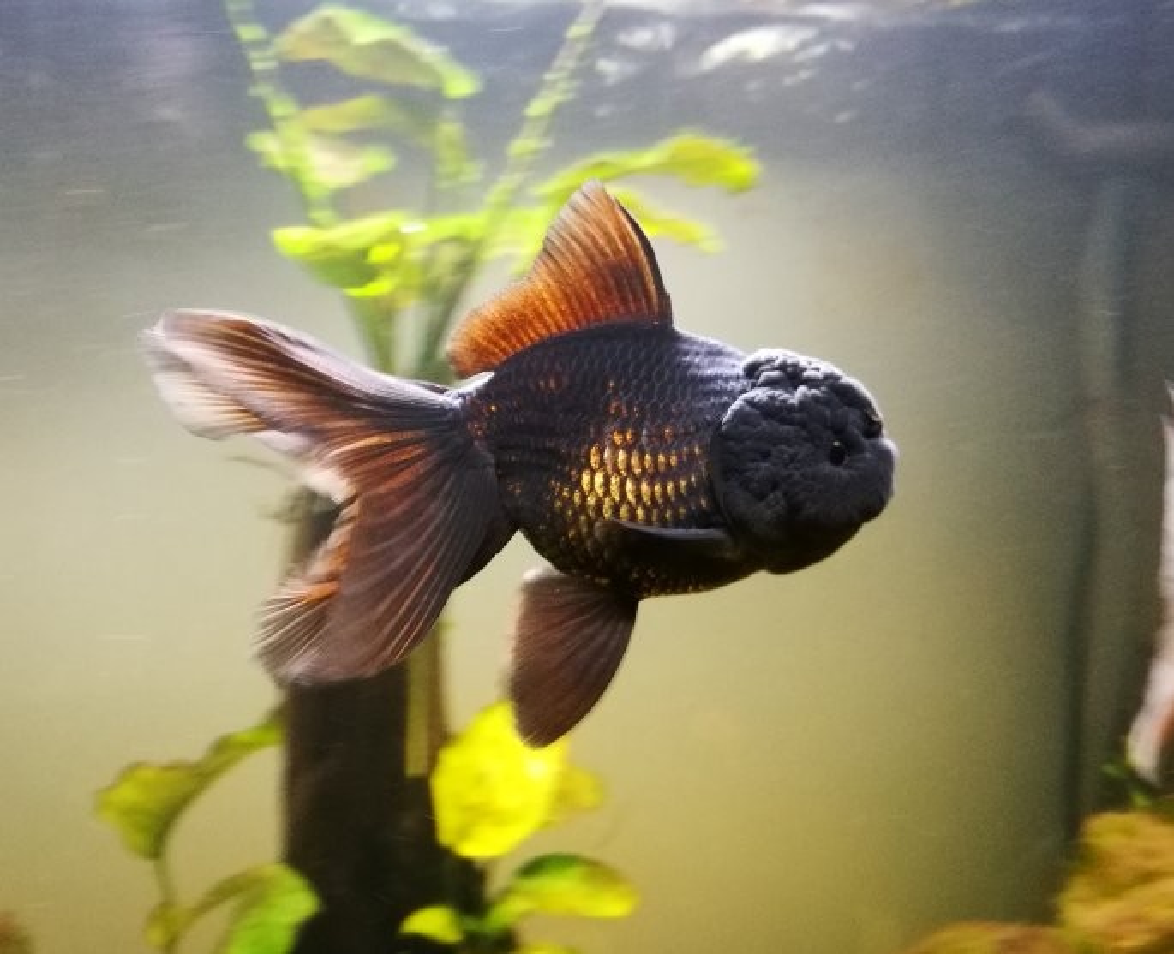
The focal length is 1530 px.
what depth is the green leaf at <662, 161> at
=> Roughly 0.35 m.
